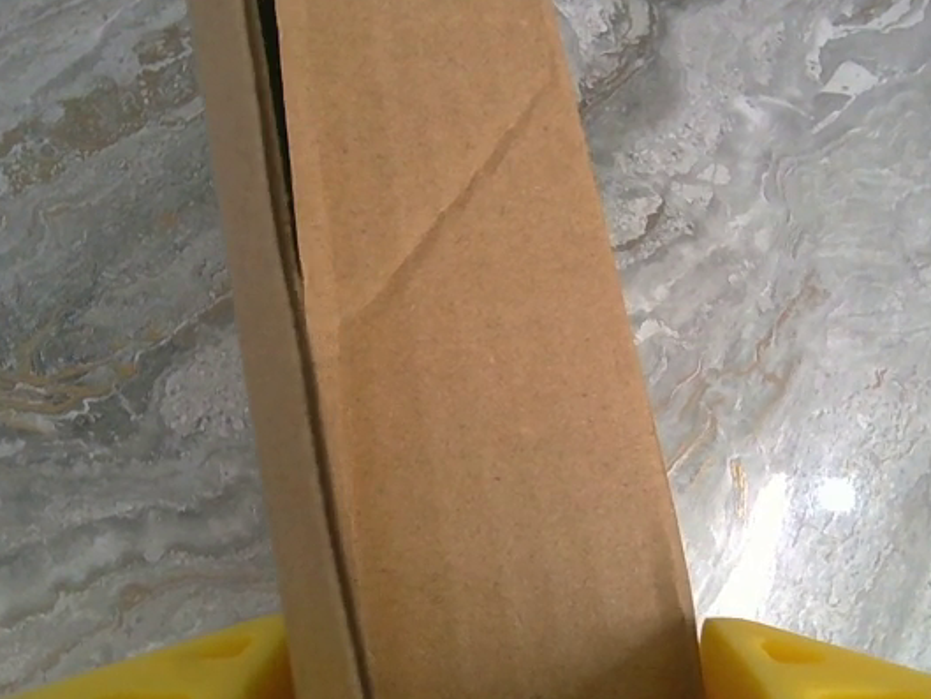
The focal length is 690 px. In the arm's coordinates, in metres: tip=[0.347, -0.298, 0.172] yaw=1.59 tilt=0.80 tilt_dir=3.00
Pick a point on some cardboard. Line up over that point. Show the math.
Cardboard: pixel (484, 590)
Going straight down, the gripper lands at: (505, 657)
Gap right in the picture ~ -0.005 m
Gap up in the picture ~ 0.008 m
Picture right, in the arm's axes = (cos(yaw), sin(yaw)) = (cos(1.59), sin(1.59)) = (-0.019, 1.000)
Picture up, in the arm's axes = (-sin(yaw), cos(yaw)) = (-1.000, -0.019)
Move = gap right * picture right + gap up * picture up = -0.005 * (-0.019, 1.000) + 0.008 * (-1.000, -0.019) = (-0.008, -0.005) m
Goal = tip + move = (0.347, -0.298) + (-0.008, -0.005) = (0.339, -0.303) m
Length of the move = sqrt((-0.008)**2 + (-0.005)**2) = 0.009 m
Lined up already (within 0.02 m)? 0.009 < 0.02, so yes
